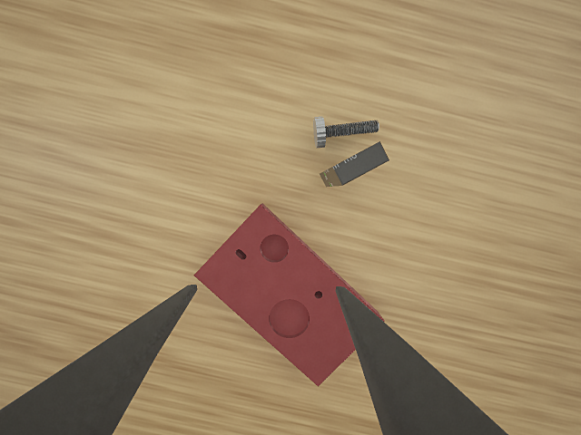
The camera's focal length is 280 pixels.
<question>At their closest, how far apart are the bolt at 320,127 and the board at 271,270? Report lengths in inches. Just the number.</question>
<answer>2.5</answer>
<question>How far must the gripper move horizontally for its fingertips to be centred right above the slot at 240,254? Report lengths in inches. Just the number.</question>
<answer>1.0</answer>
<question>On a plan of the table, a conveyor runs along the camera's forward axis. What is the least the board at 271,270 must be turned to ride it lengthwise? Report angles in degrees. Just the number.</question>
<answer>42</answer>
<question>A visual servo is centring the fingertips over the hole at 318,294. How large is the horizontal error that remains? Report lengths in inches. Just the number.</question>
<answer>1.8</answer>
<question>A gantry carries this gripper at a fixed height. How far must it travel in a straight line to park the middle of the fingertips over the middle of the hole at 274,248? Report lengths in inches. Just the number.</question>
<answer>0.5</answer>
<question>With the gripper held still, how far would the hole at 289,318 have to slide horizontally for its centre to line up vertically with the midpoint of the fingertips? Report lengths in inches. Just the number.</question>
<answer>1.9</answer>
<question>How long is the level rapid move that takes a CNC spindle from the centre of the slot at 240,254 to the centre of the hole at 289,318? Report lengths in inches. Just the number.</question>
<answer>2.6</answer>
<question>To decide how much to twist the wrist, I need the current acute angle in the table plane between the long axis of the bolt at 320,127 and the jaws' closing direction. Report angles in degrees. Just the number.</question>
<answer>7</answer>
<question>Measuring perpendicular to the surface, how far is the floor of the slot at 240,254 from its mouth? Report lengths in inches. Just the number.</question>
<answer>0.4</answer>
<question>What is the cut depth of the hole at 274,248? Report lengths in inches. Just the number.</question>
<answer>0.3</answer>
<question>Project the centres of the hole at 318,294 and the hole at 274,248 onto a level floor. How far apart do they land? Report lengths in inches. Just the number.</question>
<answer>2.1</answer>
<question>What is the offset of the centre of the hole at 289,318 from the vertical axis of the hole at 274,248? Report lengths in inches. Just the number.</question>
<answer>2.4</answer>
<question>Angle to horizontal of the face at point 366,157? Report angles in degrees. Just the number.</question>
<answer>1</answer>
